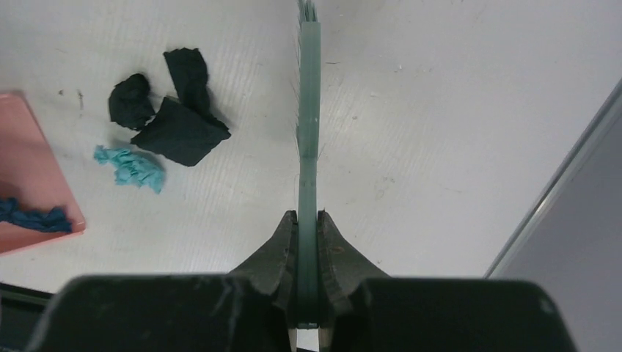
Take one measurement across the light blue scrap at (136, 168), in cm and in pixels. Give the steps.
Physical size: about 6.6 cm
Edge pixels: (96, 160), (165, 175)
Apparent size = sqrt((165 - 96)^2 + (175 - 160)^2) = 71 px
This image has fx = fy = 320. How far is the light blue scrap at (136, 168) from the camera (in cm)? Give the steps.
Depth = focal length * physical size / apparent size = 320 * 6.6 / 71 = 29.7 cm
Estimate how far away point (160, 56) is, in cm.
27.8
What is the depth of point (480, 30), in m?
0.29
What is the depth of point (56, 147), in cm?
30.0
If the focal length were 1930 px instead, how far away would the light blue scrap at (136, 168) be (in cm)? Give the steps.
Depth = focal length * physical size / apparent size = 1930 * 6.6 / 71 = 179.4 cm
